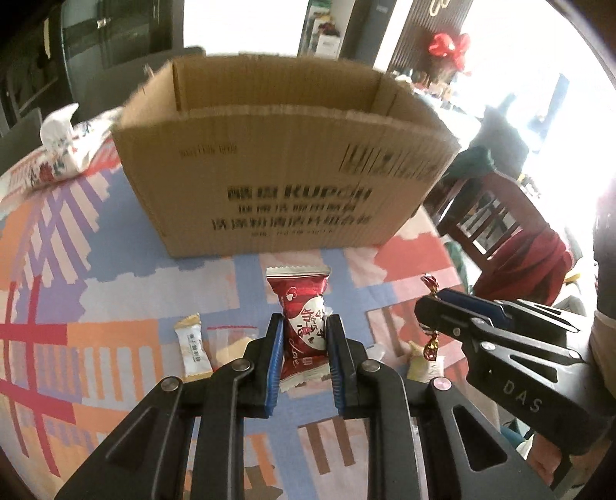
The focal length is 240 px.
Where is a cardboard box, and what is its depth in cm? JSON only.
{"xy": [242, 153], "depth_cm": 11.7}
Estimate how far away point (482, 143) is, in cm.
93.8
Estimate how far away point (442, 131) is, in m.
0.146
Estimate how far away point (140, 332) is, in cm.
17.0
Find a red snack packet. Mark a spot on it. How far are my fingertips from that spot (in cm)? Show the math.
Where the fingertips would meet: pixel (304, 323), depth ≈ 13.1 cm
Red snack packet: pixel (298, 287), depth ≈ 12.6 cm
Ahead = object depth − fingertip depth = 12.6 − 13.1 = -0.5 cm
Right of the fingertips ≈ -0.3 cm
Down from the fingertips ≈ -2.1 cm
Straight-line distance = √(ahead² + right² + down²) = √((-0.5)² + (-0.3)² + (-2.1)²) = 2.2 cm
